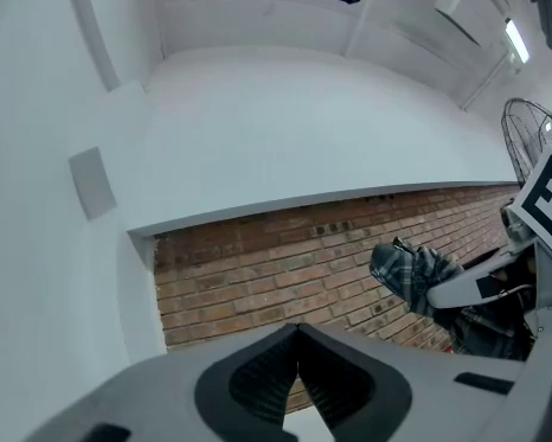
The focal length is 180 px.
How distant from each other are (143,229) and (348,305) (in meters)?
0.868

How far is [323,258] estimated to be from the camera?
29.25 inches

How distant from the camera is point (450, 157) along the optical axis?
0.995 m

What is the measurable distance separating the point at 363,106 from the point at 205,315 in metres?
1.491

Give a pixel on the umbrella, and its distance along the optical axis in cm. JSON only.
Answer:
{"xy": [412, 271], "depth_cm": 16.1}

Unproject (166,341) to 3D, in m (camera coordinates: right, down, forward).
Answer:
(-0.436, 0.452, 0.551)

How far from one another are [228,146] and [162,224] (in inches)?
16.32

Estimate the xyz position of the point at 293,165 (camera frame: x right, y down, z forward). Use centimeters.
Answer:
(7.0, -23.6, 74.0)

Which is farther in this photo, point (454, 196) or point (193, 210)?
point (454, 196)

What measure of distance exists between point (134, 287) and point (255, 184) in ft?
1.903

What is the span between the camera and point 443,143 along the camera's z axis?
105.3cm

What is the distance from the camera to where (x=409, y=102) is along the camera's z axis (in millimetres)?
1244

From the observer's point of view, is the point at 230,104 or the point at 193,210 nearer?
the point at 193,210

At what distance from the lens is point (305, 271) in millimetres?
714

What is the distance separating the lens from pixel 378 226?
83.7cm

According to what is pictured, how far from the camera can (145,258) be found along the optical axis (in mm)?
645

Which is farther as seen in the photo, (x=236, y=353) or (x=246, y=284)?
(x=246, y=284)

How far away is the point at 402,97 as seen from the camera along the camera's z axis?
1.256 metres
